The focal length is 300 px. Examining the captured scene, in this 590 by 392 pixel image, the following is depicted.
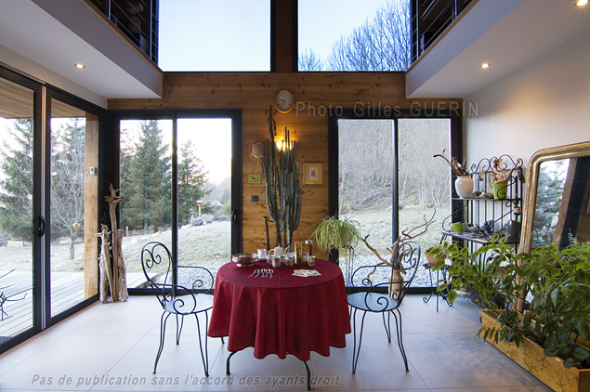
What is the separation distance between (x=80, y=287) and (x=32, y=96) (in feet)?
6.91

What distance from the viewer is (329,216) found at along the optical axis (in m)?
3.79

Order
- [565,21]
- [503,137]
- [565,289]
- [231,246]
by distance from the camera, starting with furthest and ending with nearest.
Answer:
[231,246]
[503,137]
[565,21]
[565,289]

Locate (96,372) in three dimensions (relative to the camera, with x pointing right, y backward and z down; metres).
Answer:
(-1.48, -2.21, 1.32)

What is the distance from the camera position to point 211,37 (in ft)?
12.8

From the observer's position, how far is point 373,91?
12.5ft

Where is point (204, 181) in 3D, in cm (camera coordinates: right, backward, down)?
(-118, -387, -19)

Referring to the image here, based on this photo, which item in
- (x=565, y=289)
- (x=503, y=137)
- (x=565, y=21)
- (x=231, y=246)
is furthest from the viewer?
(x=231, y=246)

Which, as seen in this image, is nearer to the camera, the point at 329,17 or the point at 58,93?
the point at 58,93

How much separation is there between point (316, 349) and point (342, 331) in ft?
0.91

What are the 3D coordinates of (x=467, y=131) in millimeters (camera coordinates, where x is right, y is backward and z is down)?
(2221, -3803, -830)

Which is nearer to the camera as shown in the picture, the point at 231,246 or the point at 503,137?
the point at 503,137

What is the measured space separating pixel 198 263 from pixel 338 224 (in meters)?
1.91

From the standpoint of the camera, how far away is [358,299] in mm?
2473

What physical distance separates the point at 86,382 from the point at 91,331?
0.90 metres

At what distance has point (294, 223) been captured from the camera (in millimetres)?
2812

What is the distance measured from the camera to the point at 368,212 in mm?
3879

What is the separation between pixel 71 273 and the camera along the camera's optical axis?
10.8ft

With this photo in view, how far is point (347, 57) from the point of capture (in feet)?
12.8

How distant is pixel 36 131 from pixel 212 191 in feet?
5.97

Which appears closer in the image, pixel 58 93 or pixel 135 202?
pixel 58 93

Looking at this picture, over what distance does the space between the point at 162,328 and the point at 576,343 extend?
3.04m

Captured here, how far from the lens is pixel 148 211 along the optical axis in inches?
153
